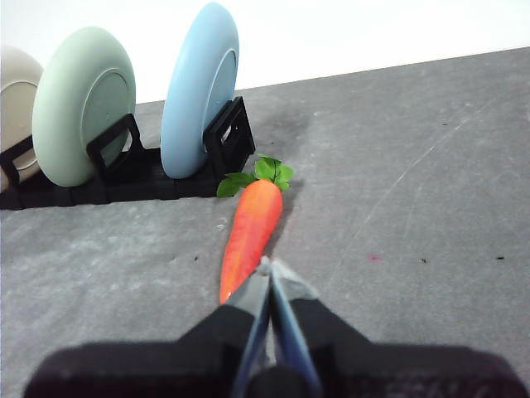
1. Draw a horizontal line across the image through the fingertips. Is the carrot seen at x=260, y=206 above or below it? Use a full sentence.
In the image, the carrot seen at x=260, y=206 is above the fingertips.
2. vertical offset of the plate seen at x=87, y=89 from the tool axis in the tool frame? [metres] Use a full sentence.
For the arm to point straight at the plate seen at x=87, y=89, its up/down shift in the end effector's frame is 0.036 m up.
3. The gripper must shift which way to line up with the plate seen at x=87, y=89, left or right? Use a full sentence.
To center on the plate seen at x=87, y=89, the arm must translate left.
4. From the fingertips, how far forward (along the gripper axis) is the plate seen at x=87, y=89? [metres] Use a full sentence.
For the fingertips to be even with the plate seen at x=87, y=89, the arm must advance 0.298 m.
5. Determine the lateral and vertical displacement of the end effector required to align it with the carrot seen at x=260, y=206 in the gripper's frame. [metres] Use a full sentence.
Aligning the claw with the carrot seen at x=260, y=206 in the tool frame takes 0.010 m to the left and 0.057 m down.
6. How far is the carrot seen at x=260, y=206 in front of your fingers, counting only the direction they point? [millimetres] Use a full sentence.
Along where the gripper points, the separation between its tips and the carrot seen at x=260, y=206 is 197 mm.
